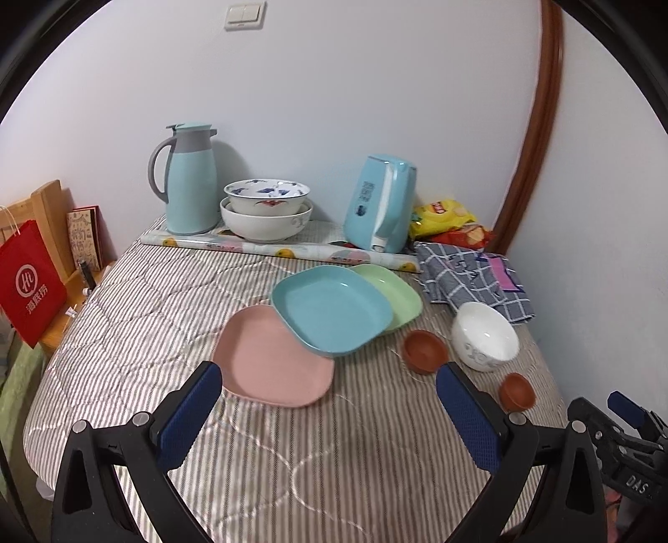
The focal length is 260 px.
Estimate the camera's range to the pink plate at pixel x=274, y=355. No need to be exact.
12 in from the camera.

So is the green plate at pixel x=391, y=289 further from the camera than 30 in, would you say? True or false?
False

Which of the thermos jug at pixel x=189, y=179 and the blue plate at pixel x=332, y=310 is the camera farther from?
Probably the thermos jug.

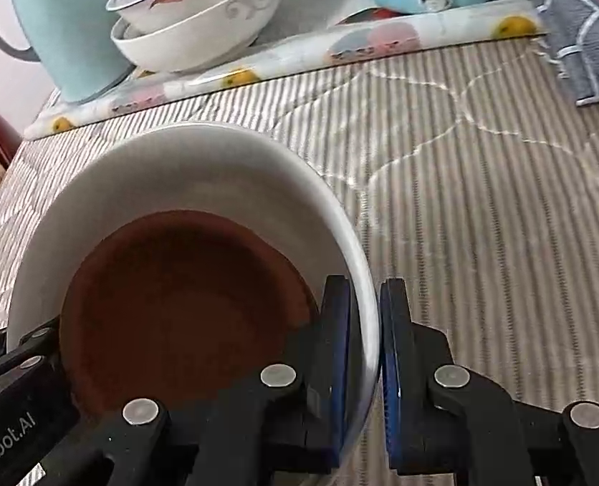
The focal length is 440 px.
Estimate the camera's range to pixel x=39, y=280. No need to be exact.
5 in from the camera.

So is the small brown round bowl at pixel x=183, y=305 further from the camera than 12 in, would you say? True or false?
False

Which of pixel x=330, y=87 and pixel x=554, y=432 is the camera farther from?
Probably pixel x=330, y=87.

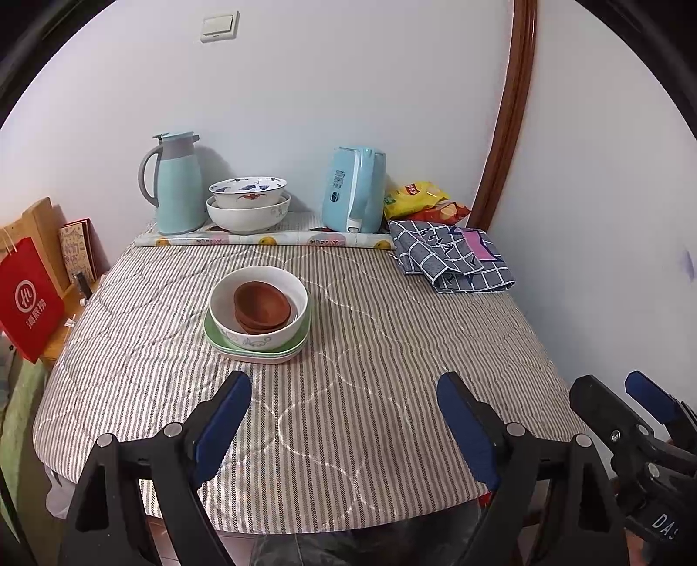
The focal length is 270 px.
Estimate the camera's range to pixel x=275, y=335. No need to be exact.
11 in from the camera.

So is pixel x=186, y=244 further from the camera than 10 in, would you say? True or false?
True

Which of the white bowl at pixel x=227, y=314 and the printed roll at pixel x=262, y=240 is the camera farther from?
Probably the printed roll.

